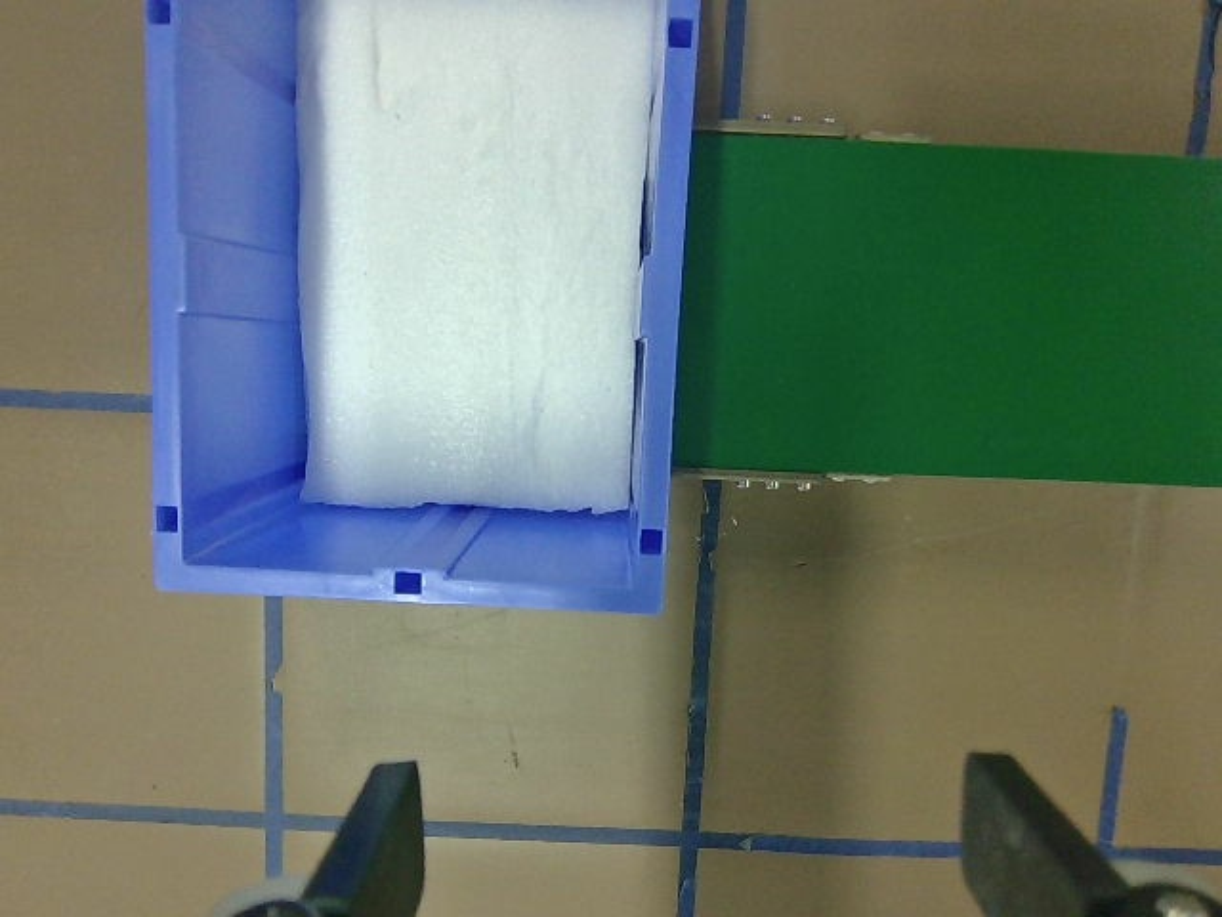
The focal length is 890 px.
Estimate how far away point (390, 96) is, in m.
0.427
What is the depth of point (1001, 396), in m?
0.405
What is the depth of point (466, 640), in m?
0.496
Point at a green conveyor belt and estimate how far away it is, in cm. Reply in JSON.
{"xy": [905, 310], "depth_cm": 40.1}
